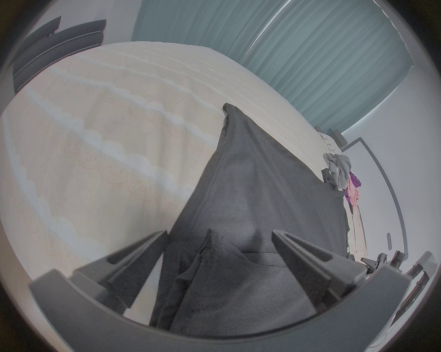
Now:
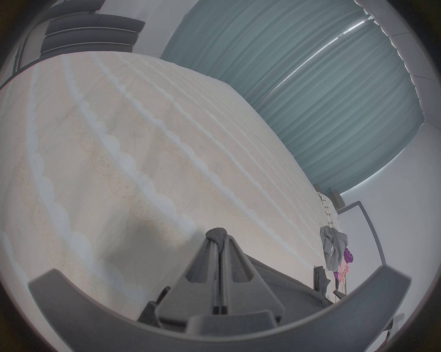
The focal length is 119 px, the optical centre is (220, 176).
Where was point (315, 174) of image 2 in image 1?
[314, 117]
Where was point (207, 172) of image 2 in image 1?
[224, 94]
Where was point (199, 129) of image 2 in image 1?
[208, 75]
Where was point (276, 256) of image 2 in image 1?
[285, 146]
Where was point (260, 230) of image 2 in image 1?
[267, 127]
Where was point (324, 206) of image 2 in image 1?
[327, 144]
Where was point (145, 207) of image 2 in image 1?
[201, 103]
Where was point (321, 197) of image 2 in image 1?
[322, 136]
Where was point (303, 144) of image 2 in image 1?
[296, 89]
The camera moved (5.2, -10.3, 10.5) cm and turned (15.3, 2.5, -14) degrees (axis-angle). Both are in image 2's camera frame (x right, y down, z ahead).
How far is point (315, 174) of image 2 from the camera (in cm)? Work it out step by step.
Same point in image 1: (314, 117)
Lens distortion: too large to triangulate
Estimated depth ≈ 138.4 cm
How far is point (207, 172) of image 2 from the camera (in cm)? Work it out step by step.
Same point in image 1: (224, 94)
Lens distortion: too large to triangulate
Estimated depth ≈ 17.0 cm
